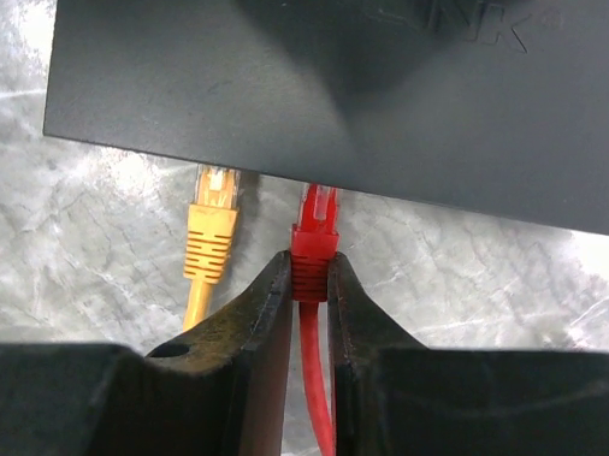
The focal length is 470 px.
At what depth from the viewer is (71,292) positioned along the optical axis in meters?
0.152

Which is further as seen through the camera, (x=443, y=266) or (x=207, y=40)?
(x=443, y=266)

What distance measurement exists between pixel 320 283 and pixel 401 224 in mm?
34

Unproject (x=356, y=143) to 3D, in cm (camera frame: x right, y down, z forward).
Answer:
(1.4, -2.2, 12.3)

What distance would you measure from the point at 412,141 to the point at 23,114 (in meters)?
0.113

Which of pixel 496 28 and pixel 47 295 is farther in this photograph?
pixel 47 295

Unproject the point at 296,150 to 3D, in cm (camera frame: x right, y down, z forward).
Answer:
(-0.2, -2.0, 12.4)

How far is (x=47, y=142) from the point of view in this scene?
14.3cm

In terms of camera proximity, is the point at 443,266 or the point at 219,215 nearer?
the point at 219,215

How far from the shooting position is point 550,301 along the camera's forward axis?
0.161 m

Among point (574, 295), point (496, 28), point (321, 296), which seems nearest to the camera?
point (496, 28)

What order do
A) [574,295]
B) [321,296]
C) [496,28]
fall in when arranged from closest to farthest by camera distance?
1. [496,28]
2. [321,296]
3. [574,295]

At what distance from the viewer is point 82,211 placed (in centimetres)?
14.7

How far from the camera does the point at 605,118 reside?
12.3cm

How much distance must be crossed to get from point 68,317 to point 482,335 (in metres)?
0.136

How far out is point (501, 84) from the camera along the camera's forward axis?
12.0 cm

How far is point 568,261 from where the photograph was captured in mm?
159

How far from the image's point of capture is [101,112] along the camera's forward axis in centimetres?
12.2

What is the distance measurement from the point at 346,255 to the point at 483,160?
0.174ft

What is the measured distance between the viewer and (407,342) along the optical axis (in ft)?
0.266

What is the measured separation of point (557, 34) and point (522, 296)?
8.6 centimetres

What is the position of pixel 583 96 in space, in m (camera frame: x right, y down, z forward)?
(0.075, -0.035, 0.122)

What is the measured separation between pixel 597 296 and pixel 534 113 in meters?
0.079
